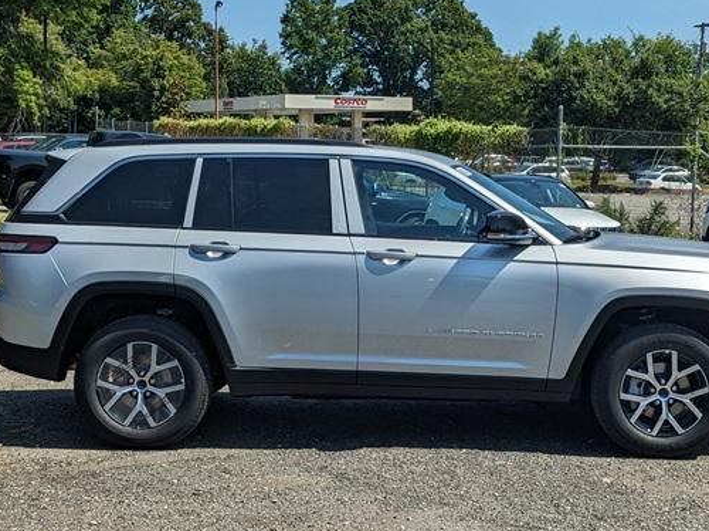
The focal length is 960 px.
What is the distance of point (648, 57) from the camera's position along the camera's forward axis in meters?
51.9

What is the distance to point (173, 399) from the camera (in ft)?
18.7

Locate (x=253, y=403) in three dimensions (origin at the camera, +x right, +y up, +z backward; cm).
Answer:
(-74, -100, -697)

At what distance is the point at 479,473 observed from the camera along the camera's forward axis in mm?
5321

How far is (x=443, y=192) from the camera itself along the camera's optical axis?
5946 millimetres

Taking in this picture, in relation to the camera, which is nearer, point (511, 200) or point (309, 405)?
point (511, 200)

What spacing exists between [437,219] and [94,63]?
73180 millimetres

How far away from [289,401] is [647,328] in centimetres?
272

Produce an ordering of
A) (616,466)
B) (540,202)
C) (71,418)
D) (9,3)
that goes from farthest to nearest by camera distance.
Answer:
(9,3) → (540,202) → (71,418) → (616,466)

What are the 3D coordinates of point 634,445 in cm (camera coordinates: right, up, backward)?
(164, -105, -558)

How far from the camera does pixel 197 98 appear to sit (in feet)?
256

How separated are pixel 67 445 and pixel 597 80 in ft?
164

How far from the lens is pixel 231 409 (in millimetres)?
6794

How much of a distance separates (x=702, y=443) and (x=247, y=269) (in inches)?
114

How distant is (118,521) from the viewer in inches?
182

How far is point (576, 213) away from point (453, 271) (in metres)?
7.19

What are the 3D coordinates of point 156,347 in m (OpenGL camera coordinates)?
(-1.17, -0.48, -5.70)

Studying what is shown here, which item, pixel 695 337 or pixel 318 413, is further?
pixel 318 413

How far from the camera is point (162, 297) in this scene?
5.80 metres

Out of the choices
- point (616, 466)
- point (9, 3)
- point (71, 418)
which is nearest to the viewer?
point (616, 466)

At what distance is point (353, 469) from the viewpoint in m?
5.40

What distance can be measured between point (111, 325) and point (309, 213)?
1355 mm

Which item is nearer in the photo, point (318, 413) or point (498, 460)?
point (498, 460)
